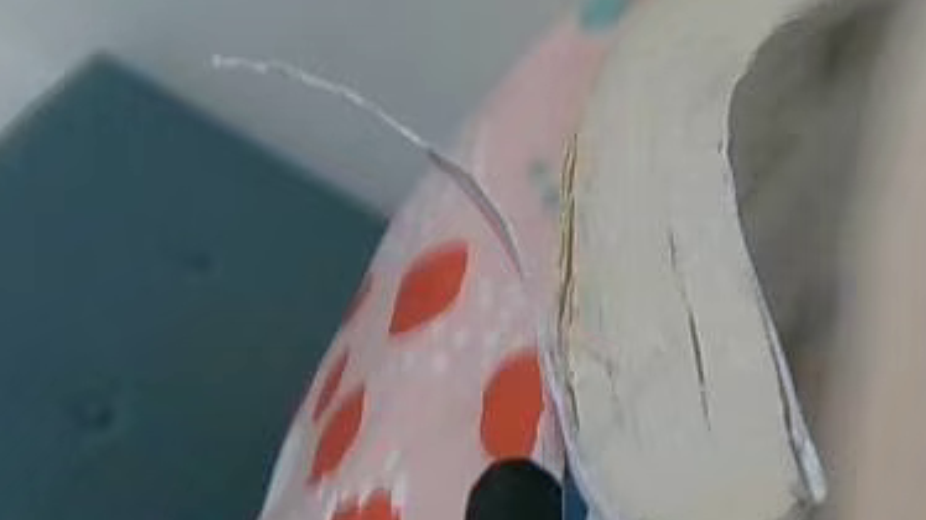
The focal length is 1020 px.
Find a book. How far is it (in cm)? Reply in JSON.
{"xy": [746, 60], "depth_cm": 8.9}
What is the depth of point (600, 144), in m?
0.08
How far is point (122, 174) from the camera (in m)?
0.93
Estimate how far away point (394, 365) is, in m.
0.54
